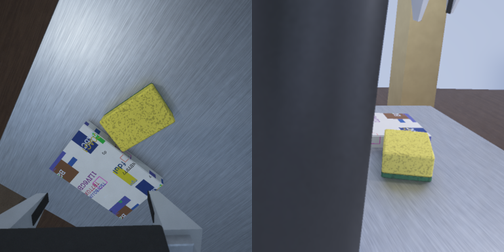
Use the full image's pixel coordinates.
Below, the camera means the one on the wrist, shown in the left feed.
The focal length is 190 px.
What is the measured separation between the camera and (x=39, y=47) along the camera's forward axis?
29.3 cm

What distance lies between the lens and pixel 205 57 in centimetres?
27.1

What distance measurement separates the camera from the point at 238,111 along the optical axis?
0.968 ft

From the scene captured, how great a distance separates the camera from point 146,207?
39.0 cm

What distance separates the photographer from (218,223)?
384 millimetres

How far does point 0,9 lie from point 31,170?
1179 mm

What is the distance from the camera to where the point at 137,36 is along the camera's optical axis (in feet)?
0.890

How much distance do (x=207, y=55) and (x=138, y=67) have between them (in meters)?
0.099

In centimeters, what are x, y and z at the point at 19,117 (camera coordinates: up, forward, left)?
(1.5, 34.4, 19.5)

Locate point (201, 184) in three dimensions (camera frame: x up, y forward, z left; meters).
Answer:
(-0.109, 0.354, -0.140)

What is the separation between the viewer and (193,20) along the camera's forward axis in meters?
0.256

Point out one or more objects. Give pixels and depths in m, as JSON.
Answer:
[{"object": "sponge", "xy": [138, 118], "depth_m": 0.282}, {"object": "book", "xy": [105, 171], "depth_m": 0.343}]

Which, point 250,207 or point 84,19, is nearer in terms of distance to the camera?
point 84,19

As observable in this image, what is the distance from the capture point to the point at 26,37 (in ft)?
3.760

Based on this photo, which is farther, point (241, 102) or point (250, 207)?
point (250, 207)

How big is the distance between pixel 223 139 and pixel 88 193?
0.867 feet

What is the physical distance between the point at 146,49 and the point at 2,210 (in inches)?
53.27
